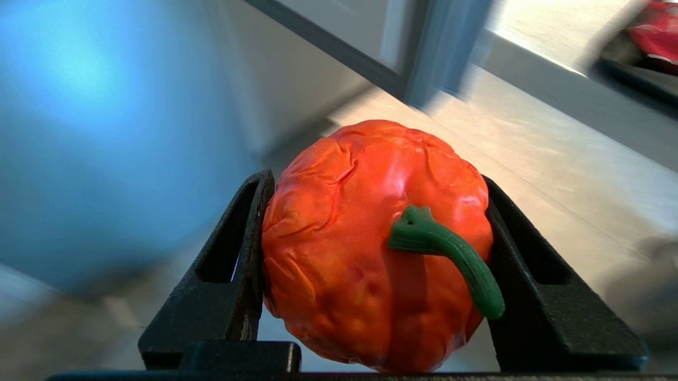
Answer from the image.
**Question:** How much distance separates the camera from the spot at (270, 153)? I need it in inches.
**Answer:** Roughly 49.6 inches.

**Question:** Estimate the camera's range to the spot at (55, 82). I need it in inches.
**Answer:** It's about 23.2 inches away.

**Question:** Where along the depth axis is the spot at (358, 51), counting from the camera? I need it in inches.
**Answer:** I'd say 13.4 inches.

